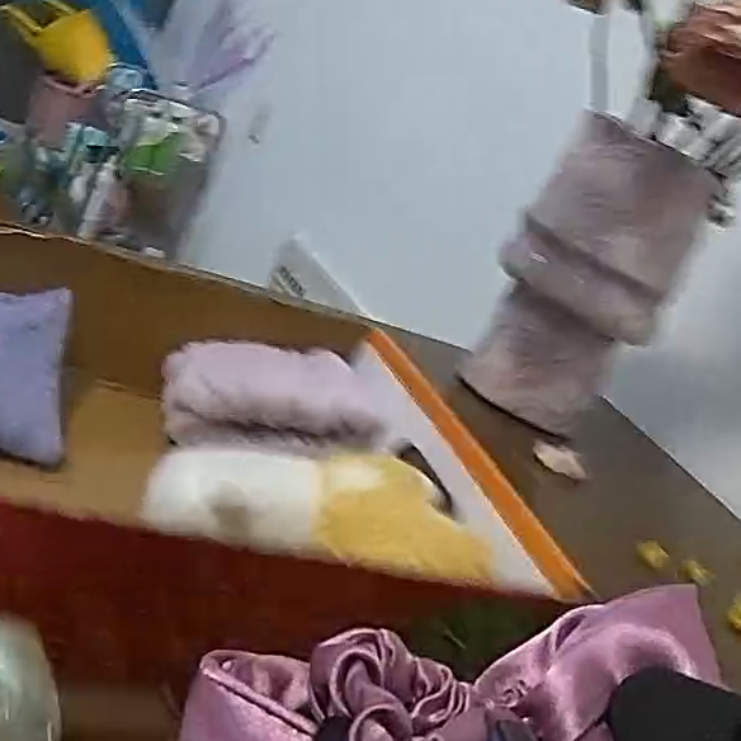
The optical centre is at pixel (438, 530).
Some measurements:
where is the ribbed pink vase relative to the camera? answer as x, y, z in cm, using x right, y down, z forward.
(12.4, -18.7, 67.1)
